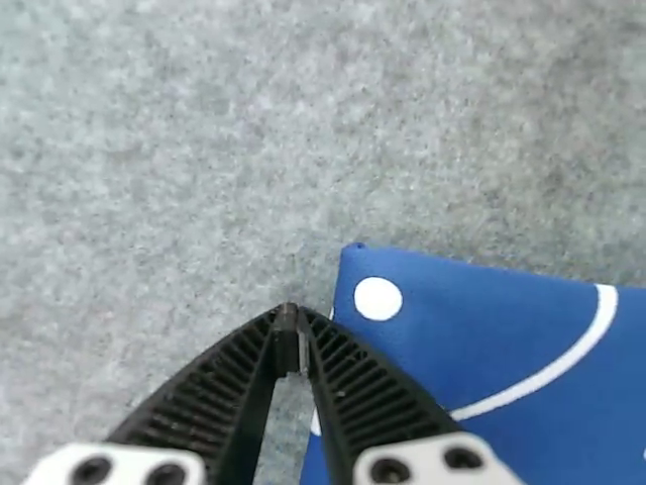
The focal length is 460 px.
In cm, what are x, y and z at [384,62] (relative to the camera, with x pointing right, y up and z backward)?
(1.8, 4.3, -11.5)

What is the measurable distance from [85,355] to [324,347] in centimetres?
6.3

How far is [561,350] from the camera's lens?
114 millimetres

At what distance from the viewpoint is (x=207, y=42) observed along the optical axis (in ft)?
0.371

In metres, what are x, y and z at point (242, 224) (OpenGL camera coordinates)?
(-0.018, 0.003, -0.117)

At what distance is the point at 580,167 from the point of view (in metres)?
0.118

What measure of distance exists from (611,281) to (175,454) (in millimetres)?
113

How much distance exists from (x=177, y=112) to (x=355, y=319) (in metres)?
0.068

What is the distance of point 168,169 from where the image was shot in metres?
0.115

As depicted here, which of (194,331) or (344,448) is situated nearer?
(344,448)

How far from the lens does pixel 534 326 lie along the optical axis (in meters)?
0.113

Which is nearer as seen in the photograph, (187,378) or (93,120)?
(187,378)

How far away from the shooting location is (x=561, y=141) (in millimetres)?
117

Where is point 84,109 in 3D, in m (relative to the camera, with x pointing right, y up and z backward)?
(-0.056, 0.031, -0.114)

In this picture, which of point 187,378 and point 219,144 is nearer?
point 187,378

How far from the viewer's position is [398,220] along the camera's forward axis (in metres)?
0.117

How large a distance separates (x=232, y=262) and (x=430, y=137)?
5.9 centimetres

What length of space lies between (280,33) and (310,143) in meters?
0.028

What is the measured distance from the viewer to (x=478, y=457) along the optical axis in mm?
73

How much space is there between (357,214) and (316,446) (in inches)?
2.42

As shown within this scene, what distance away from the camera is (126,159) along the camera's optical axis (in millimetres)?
115
